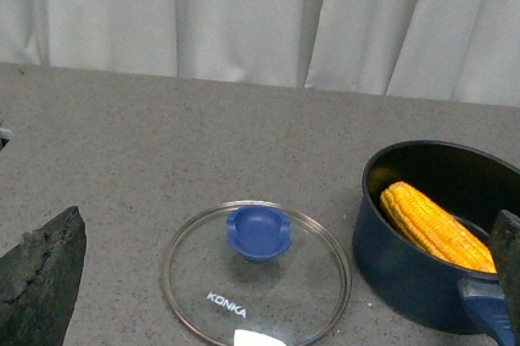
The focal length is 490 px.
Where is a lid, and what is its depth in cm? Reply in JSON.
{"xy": [257, 275], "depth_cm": 44.0}
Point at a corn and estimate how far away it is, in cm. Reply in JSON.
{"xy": [417, 217], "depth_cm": 43.0}
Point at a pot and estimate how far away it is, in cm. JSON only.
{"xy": [443, 296], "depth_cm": 37.5}
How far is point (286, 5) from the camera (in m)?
0.672
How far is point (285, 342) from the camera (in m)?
0.386
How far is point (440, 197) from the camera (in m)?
0.509
